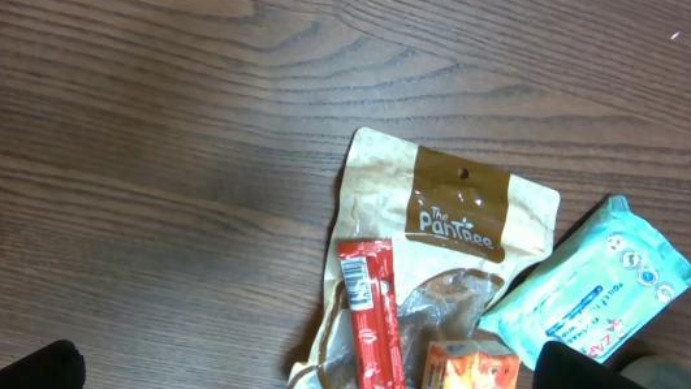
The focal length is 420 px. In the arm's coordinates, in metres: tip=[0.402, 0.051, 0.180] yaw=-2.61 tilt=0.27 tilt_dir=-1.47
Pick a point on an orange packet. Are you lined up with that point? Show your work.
Orange packet: at (473, 368)
Where the gripper would land: (267, 208)
Offset right in the picture ≈ 0.118 m
Offset up in the picture ≈ -0.086 m
Picture right, in the arm's axes = (cos(yaw), sin(yaw)) = (cos(-2.61), sin(-2.61)) = (-0.862, -0.507)
Picture up, in the arm's axes = (-sin(yaw), cos(yaw)) = (0.507, -0.862)
Move = offset right · picture right + offset up · picture up = 0.118 · (-0.862, -0.507) + (-0.086) · (0.507, -0.862) = (-0.145, 0.014) m
Target = tip + move = (0.402, 0.051) + (-0.145, 0.014) = (0.257, 0.065) m
Distance to move = √((-0.145)² + 0.014²) = 0.146 m
Lined up (within 0.02 m)? 0.146 ≥ 0.02, so no
